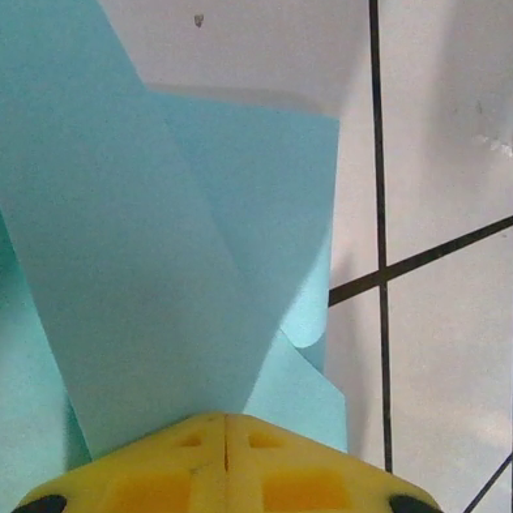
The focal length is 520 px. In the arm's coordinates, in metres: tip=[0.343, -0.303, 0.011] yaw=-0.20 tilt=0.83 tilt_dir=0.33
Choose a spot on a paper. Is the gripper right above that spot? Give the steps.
Paper: at (122, 264)
Spot straight below the gripper: (209, 435)
Offset right in the image ~ -0.020 m
Offset up in the image ~ 0.033 m
Image right, in the arm's axes = (cos(yaw), sin(yaw)) = (cos(-0.20), sin(-0.20)) = (0.980, -0.199)
Image up, in the arm's axes = (-sin(yaw), cos(yaw)) = (0.199, 0.980)
Move = offset right * image right + offset up * image up = -0.020 * (0.980, -0.199) + 0.033 * (0.199, 0.980) = (-0.013, 0.036) m
Goal = tip + move = (0.343, -0.303) + (-0.013, 0.036) = (0.330, -0.267) m
Length of the move = sqrt((-0.013)**2 + 0.036**2) = 0.038 m
Lined up (within 0.02 m)? 0.038 >= 0.02, so no
